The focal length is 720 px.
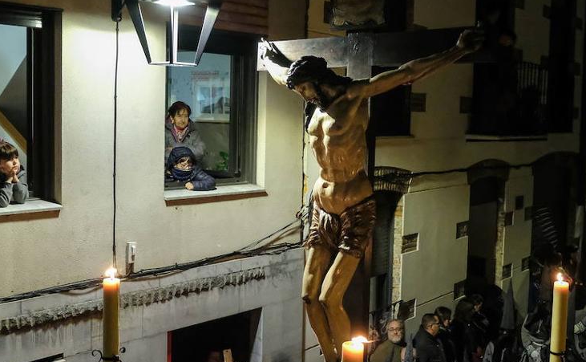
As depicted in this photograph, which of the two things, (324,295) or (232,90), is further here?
(232,90)

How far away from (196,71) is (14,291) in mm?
3199

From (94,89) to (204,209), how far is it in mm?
1693

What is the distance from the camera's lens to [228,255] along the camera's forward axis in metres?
7.94

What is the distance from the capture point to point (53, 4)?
640cm

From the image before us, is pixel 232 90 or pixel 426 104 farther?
pixel 426 104

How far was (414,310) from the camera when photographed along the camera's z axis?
11184 millimetres

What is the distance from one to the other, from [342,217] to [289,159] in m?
4.17

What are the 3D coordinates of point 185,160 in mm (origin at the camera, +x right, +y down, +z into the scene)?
(-1101, -213, 7667)

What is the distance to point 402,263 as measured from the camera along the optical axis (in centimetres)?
1076

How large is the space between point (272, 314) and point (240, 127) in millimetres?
2174

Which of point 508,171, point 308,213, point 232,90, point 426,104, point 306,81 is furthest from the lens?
point 508,171

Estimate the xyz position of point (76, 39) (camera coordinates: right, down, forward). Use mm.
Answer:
(-1862, -1221, 6554)

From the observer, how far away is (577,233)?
1591 cm

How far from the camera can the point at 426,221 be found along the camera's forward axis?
1126 centimetres

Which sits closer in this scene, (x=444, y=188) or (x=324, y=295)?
(x=324, y=295)

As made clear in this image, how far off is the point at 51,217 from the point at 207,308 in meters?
2.01

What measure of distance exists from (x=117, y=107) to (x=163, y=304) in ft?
6.49

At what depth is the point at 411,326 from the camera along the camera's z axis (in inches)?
439

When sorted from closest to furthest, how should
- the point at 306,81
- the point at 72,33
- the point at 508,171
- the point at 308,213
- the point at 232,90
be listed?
the point at 306,81, the point at 308,213, the point at 72,33, the point at 232,90, the point at 508,171

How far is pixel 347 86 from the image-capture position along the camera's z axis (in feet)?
13.7

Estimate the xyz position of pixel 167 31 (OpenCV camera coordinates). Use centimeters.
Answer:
(-110, -132, 662)

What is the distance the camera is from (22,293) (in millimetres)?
6269
